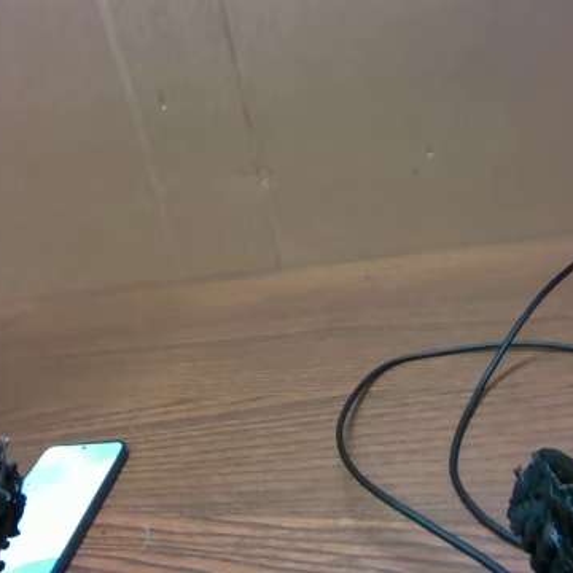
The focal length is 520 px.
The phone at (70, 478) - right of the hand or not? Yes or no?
no
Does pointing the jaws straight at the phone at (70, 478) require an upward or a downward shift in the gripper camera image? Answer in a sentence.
Go down to aim at the phone at (70, 478).
